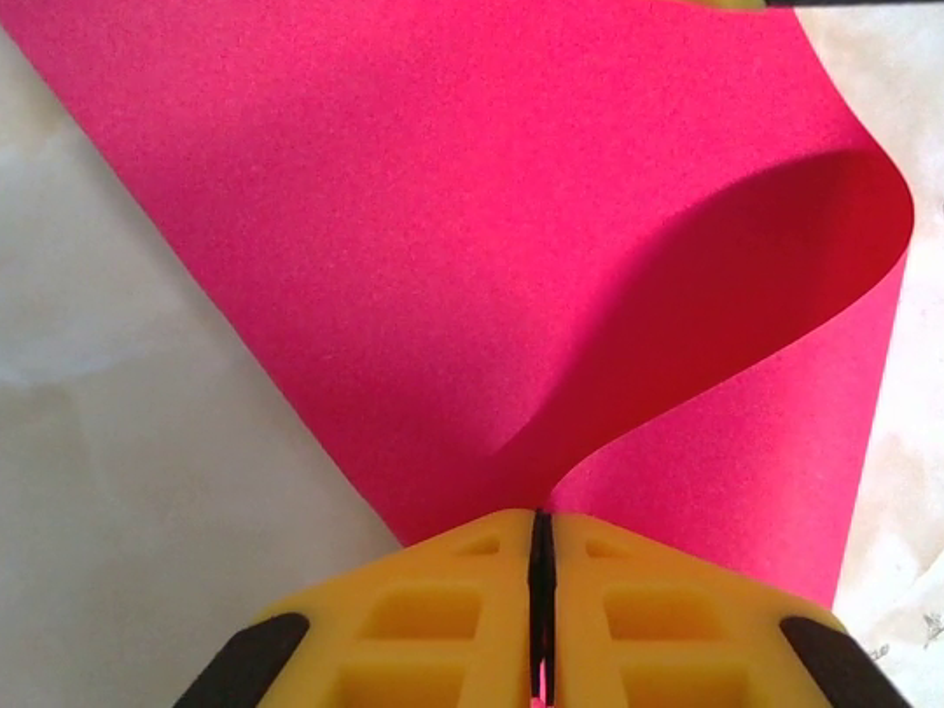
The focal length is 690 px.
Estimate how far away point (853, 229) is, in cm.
11.5
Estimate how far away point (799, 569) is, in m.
0.119
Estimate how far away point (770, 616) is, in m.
0.064
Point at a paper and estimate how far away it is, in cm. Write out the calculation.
Position in the image: (521, 217)
Edge pixels: (101, 151), (900, 268)
Apparent size = √((900 − 101)² + (268 − 151)²) = 808 px
Real size ≈ 12.2 cm
Distance = focal length × real size ÷ apparent size = 690 × 12.2 ÷ 808 = 10.4 cm
